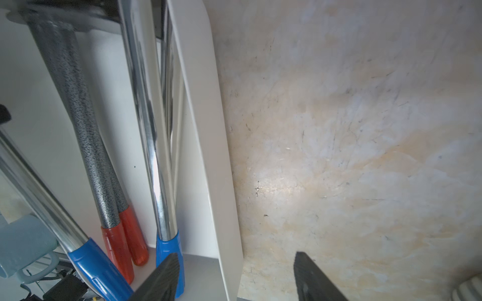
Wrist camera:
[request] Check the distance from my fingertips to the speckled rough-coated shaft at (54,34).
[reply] Around 9.8 inches
